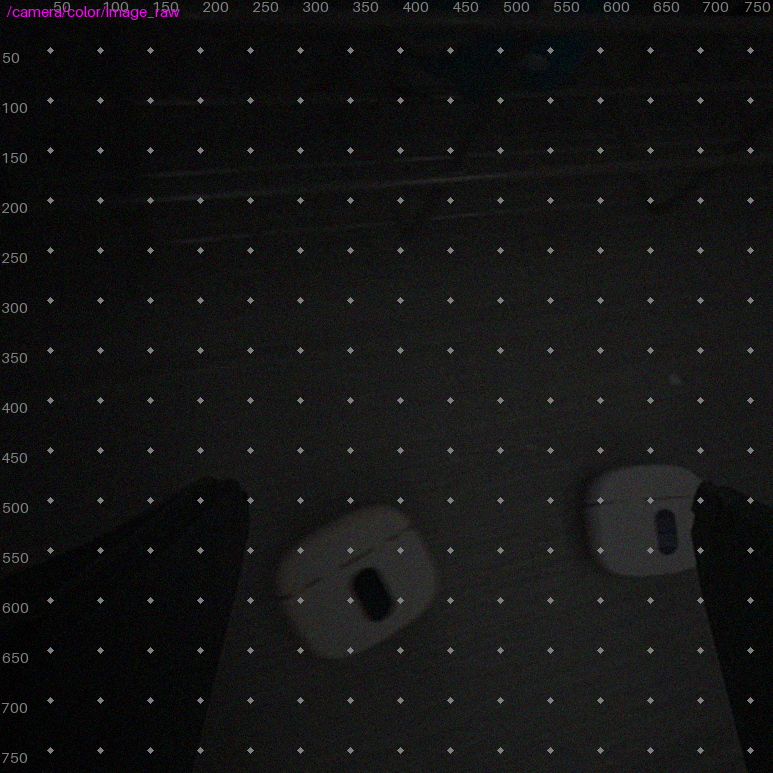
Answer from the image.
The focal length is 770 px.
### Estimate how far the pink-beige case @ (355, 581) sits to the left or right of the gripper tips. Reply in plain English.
About 0.040 metres to the left.

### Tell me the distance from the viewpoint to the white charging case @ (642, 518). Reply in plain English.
0.303 metres, roughly.

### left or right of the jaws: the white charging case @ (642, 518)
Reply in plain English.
From what I can see, right.

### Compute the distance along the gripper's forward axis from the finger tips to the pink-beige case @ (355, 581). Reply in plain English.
The pink-beige case @ (355, 581) is 0.041 metres ahead.

